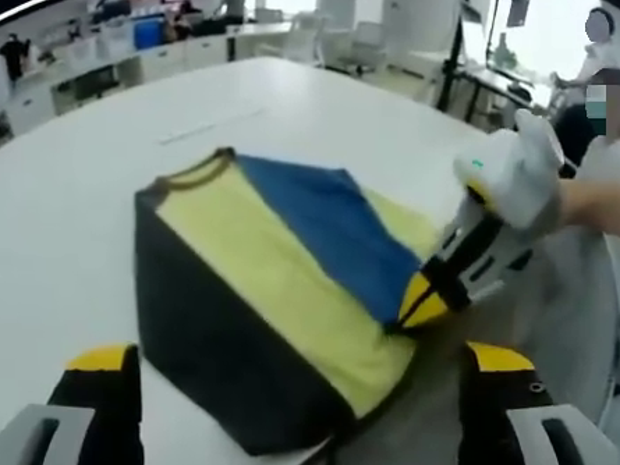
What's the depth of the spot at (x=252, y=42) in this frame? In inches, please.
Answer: 106.3 in.
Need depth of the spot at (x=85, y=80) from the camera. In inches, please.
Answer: 82.9 in.
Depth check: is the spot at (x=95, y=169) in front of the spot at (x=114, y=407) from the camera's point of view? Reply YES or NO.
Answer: NO.
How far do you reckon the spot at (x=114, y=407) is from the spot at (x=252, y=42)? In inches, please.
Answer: 135.0 in.
